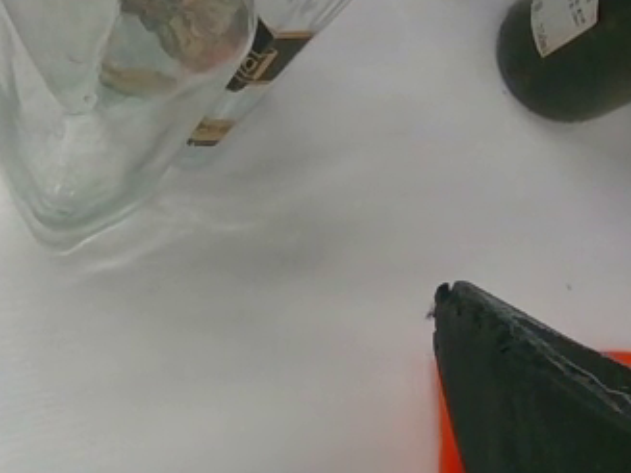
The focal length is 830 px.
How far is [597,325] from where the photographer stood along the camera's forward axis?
0.430m

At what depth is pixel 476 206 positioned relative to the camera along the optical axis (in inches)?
16.49

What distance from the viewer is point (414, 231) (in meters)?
0.405

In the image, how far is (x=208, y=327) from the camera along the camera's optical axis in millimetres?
363

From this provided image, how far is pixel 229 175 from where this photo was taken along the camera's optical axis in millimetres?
378

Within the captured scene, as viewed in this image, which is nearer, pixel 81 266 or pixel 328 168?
pixel 81 266

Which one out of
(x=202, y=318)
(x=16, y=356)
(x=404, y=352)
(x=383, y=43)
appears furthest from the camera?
(x=383, y=43)

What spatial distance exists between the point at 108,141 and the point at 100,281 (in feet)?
0.487

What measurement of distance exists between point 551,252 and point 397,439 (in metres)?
0.123

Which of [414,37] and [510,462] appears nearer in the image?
[510,462]

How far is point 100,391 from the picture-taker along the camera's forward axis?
1.122 feet

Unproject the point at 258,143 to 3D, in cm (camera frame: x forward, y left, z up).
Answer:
(38.5, 2.7, 4.3)

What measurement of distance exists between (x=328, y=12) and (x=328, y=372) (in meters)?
0.195

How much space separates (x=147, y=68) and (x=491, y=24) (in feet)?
0.992

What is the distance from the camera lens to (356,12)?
0.416 meters

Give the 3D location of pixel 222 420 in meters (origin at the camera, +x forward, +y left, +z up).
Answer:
(0.357, 0.041, -0.079)

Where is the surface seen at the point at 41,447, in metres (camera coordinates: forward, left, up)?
(0.330, 0.112, -0.086)

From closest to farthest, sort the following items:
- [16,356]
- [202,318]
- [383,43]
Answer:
[16,356]
[202,318]
[383,43]

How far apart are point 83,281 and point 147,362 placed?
44 millimetres

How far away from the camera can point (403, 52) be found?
420 mm

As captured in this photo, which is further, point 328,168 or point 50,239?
point 328,168

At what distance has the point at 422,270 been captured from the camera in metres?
0.403

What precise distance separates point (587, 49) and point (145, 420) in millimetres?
250
